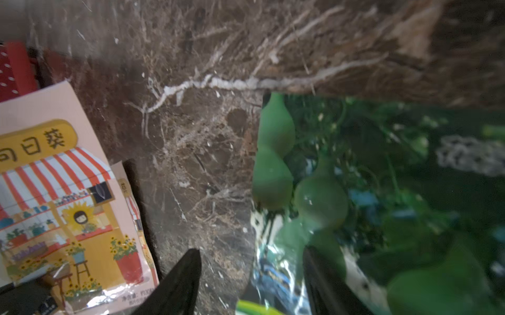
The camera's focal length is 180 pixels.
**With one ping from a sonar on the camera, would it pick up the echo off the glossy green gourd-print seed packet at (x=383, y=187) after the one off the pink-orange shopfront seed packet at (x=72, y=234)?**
no

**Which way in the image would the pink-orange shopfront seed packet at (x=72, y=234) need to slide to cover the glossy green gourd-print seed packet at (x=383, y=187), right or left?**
right

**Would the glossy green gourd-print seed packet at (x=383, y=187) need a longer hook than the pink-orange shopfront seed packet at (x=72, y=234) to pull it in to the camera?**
no

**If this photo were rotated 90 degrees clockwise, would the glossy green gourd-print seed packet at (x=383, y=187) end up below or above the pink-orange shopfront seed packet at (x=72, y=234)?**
below

